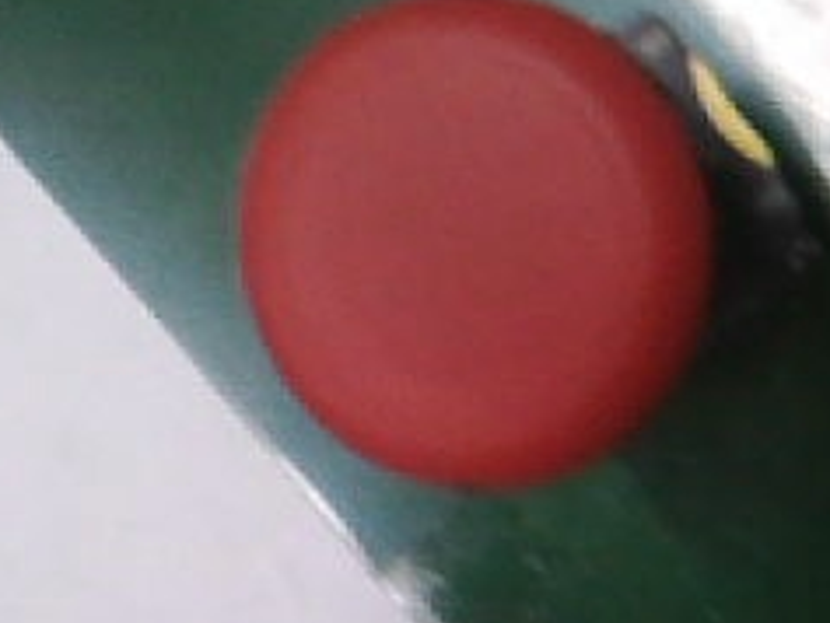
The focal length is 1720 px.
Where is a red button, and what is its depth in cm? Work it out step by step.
Pixel: (471, 180)
Edge pixels: (243, 238), (712, 238)
Span in the image = 712 - 243 = 469 px
True span ≈ 3.5 cm
Depth = focal length * true span / span in the image = 1720 * 3.5 / 469 = 12.8 cm
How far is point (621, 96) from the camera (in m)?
0.121
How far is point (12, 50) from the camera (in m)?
0.222
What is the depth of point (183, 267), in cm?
21.9
